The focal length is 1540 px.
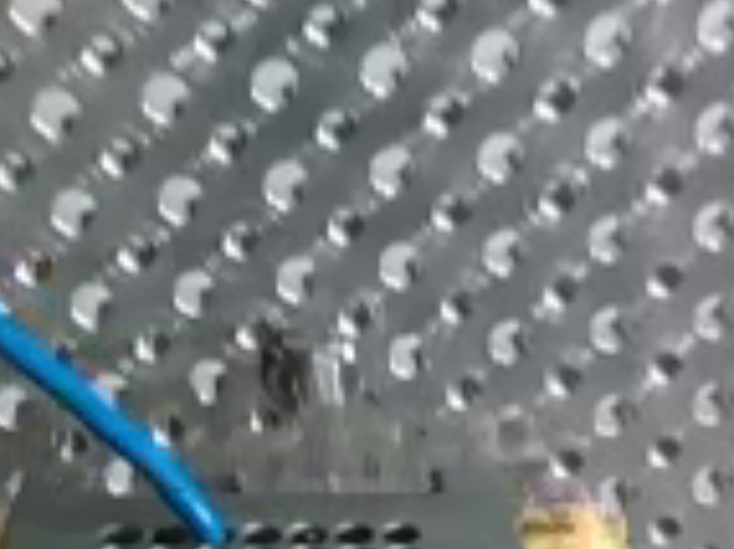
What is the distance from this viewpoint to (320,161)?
287 mm

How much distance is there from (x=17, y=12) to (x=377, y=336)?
0.094m

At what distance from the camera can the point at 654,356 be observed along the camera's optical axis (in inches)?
12.43

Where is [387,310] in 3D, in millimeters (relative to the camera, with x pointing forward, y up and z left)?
(304, -7, -4)

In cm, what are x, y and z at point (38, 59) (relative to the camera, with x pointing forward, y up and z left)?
(27.2, 3.8, 5.8)

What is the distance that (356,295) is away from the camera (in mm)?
302

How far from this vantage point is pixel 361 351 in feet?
1.011

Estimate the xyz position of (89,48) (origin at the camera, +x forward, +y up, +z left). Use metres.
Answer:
(0.276, 0.041, 0.050)

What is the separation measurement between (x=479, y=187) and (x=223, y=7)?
0.060 m

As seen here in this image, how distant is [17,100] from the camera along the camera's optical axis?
27.5 centimetres

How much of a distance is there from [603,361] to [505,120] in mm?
57

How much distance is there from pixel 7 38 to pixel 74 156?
2.5cm

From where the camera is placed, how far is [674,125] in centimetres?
29.4

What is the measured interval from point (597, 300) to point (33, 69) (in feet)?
0.388

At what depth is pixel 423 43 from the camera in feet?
0.917

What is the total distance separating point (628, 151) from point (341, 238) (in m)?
0.056

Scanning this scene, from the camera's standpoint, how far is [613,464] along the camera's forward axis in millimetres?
327

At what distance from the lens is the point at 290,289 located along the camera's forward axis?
11.76 inches
